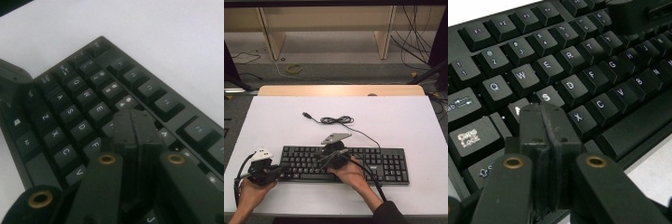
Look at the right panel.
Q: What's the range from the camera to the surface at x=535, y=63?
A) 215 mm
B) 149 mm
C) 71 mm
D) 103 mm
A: B)
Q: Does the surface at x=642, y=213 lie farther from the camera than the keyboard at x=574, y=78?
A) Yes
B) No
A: B)
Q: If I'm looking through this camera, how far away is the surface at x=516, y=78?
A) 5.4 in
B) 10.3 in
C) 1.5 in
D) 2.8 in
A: A)
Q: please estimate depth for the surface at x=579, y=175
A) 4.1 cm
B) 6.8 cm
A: B)
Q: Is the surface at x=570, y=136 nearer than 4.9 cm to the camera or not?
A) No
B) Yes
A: A)
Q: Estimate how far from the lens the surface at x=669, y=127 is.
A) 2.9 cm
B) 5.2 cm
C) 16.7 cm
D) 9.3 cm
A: C)
